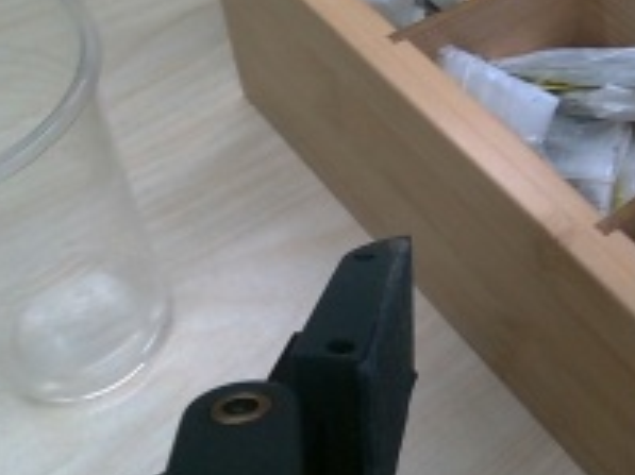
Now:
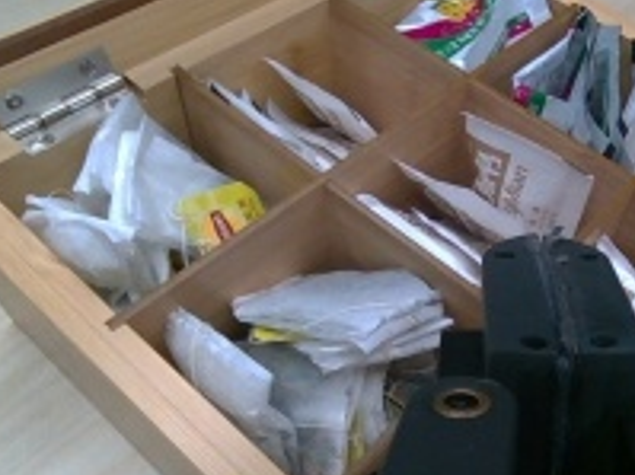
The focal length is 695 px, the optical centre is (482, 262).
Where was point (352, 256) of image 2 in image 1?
[605, 38]
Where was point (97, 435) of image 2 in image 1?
[321, 202]
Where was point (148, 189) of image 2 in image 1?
out of view
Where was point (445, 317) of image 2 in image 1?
out of view
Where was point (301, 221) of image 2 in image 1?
out of view
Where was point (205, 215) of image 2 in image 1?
out of view
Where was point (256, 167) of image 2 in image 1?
out of view
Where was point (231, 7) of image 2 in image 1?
out of view
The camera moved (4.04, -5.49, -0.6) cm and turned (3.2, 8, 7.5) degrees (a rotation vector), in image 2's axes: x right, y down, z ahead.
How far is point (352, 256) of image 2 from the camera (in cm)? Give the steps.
Match in image 1: (605, 38)
Lens distortion: small
With the camera's turn undone = (605, 38) rotated by (-3.2, -8, -7.5) degrees = (479, 75)
Parallax in y = 75 - 256 = -181 px
Pixels from centre = 75 - 262 = -187 px
Depth = (focal length × move down - pixels from centre × move ahead) / parallax = (695 × (-5.49) - (-187) × (-0.6)) / (-181) = (-3815.55 - 112.2) / (-181) = -3927.75 / (-181) = 21.7 cm
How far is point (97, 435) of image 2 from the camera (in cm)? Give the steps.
Match in image 1: (321, 202)
Lens distortion: small
With the camera's turn undone = (321, 202) rotated by (-3.2, -8, -7.5) degrees = (211, 268)
Parallax in y = 268 - 435 = -167 px
Pixels from centre = 268 - 262 = 6 px
Depth = (focal length × move down - pixels from centre × move ahead) / parallax = (695 × (-5.49) - 6 × (-0.6)) / (-167) = (-3815.55 - (-3.6)) / (-167) = -3811.95 / (-167) = 22.8 cm
